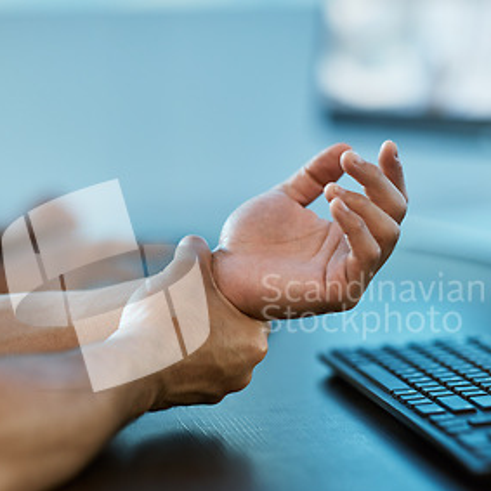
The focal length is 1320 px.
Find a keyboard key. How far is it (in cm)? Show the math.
Pixel: (382, 377)
Edge pixels: (356, 365), (408, 387)
Apparent size = sqrt((408 - 356)^2 + (387 - 365)^2) = 56 px
Physical size ≈ 4.5 cm
Distance = focal length * physical size / apparent size = 1320 * 4.5 / 56 = 106.1 cm
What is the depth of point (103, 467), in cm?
92.4
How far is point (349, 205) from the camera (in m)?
0.99
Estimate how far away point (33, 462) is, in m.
0.88
